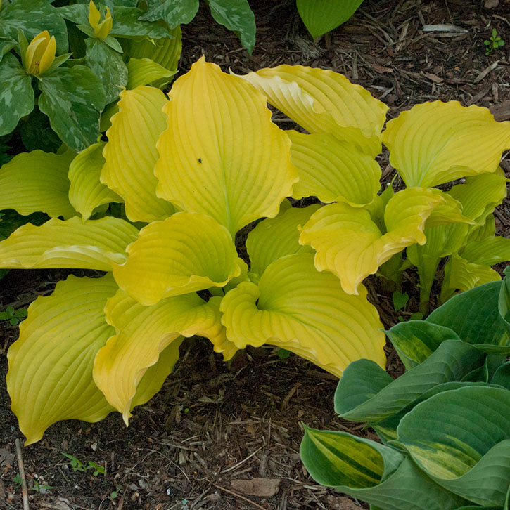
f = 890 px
approx. length of the yellow flower bud at x=40, y=53:
5 cm
approx. length of the wood chip at x=257, y=487:
6 cm
width (the chartreuse leaf at x=222, y=149):
16 cm
required jaw opening for the wood chip at x=257, y=487:
2 cm
required jaw opening for the green leaf at x=73, y=105:
8 cm
the yellow flower bud at x=40, y=53 width estimate:
4 cm
the wood chip at x=257, y=487 depth estimate:
107 cm
